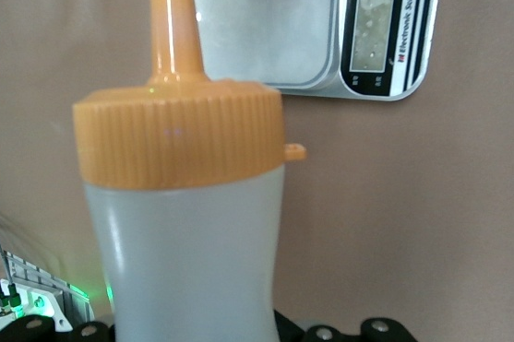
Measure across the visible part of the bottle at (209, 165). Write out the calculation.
Physical size ~ 4.6 cm
Endpoints: (80, 165), (283, 165)
Size in pixels = 283 - 80 = 203 px
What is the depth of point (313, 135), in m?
0.276
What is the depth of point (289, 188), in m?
0.296
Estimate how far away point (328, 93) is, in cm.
24.2
